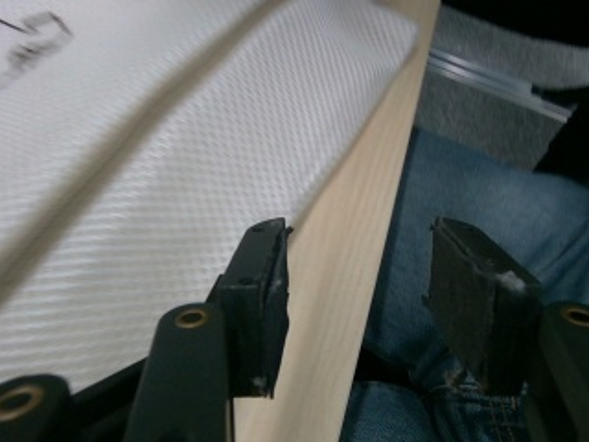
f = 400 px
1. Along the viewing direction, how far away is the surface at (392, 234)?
From the viewpoint of this photo, the surface at (392, 234) is 264 mm away.
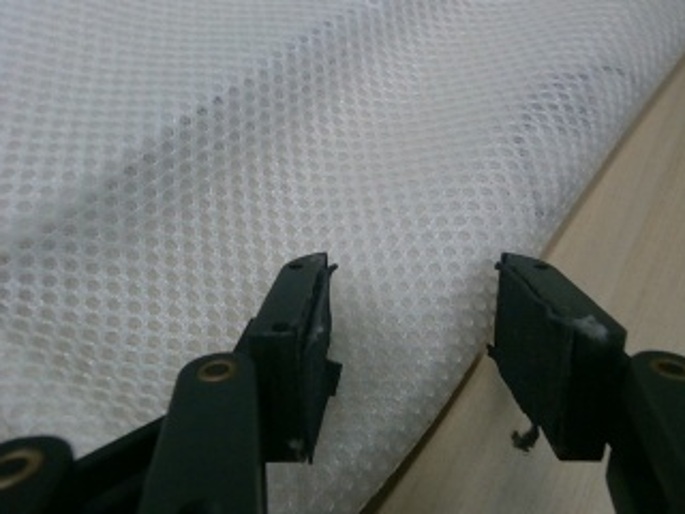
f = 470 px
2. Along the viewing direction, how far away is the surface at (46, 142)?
From the viewpoint of this photo, the surface at (46, 142) is 115 mm away.
